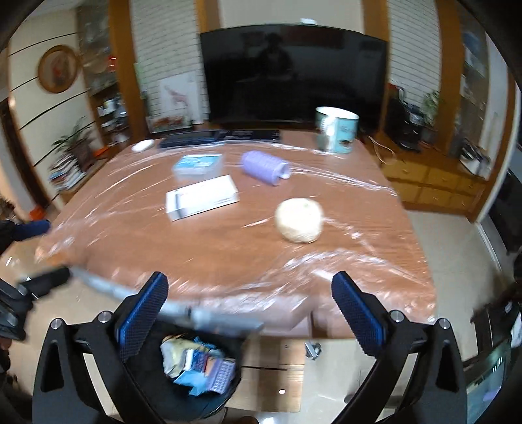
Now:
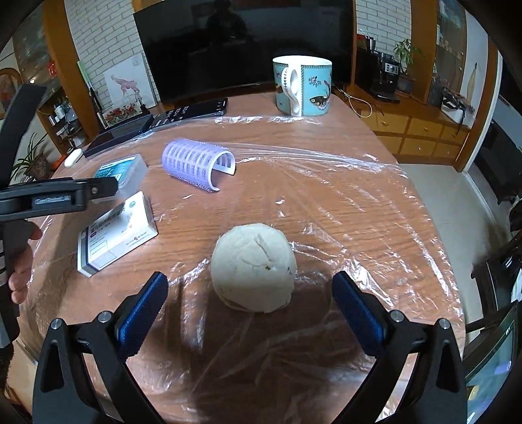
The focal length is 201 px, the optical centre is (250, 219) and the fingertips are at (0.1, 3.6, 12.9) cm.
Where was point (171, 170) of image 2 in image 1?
[247, 168]
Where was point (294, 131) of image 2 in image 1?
[325, 161]
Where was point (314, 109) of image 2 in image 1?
[341, 149]
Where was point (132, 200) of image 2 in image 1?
[220, 178]
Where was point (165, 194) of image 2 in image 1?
[240, 182]
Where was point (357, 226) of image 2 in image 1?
[358, 214]
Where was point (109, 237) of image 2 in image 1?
[200, 196]
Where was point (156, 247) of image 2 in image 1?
[235, 208]
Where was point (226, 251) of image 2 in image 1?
[287, 207]
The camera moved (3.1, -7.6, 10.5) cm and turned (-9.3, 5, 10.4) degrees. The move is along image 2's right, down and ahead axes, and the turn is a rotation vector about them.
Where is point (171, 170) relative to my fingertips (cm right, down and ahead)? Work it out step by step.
Match in image 1: (247, 168)
Lens distortion: too large to triangulate
Depth ~ 19.2 cm
Right of the camera ~ -8.2 cm
Down from the camera ~ -5.1 cm
Offset = (right, down, depth) - fingertips = (-8.2, -5.1, 19.2) - (0.1, 3.6, 12.9) = (-8.3, -8.7, 6.3) cm
Between the fingers? no
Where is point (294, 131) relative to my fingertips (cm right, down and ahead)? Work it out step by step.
Match in image 1: (325, 161)
Lens distortion: too large to triangulate
Depth ~ 23.2 cm
Right of the camera ~ 5.4 cm
Down from the camera ~ -11.0 cm
Offset = (right, down, depth) - fingertips = (5.4, -11.0, 23.2) - (0.1, 3.6, 12.9) = (5.3, -14.6, 10.3) cm
Between the fingers? no
